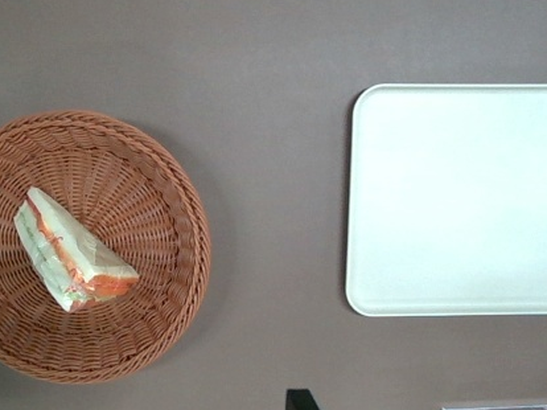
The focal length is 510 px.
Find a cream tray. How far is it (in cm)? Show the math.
Position in the image: (485, 196)
Edges: (482, 84), (484, 313)
Size in the image = √((484 - 482)² + (313 - 84)²) = 229 px
Real size ≈ 26.7 cm
Depth = focal length × real size / size in the image = 510 × 26.7 / 229 = 59.5 cm
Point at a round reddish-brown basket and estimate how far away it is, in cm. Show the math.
Position in the image: (160, 312)
Edges: (70, 111), (70, 382)
Size in the image = 382 - 111 = 271 px
Real size ≈ 29.3 cm
Depth = focal length × real size / size in the image = 510 × 29.3 / 271 = 55.1 cm
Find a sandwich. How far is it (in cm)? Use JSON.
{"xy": [72, 250], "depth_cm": 48.7}
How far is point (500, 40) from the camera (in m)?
0.564
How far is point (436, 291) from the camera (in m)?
0.606
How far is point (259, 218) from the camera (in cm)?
59.4
